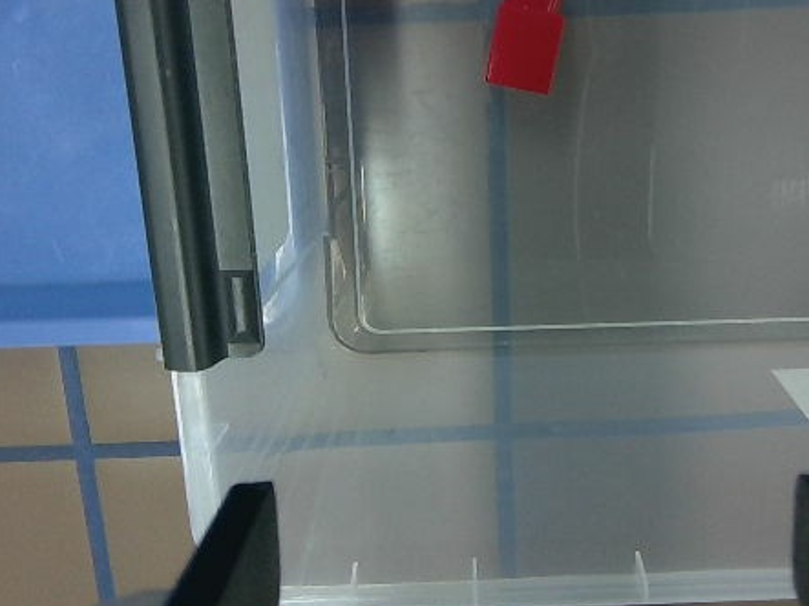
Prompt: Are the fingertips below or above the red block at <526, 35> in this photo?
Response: below

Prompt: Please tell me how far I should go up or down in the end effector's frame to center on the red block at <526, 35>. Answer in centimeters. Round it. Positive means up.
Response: 10

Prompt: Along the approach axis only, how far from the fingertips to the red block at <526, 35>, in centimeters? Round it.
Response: 24

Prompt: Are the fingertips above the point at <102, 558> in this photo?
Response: yes

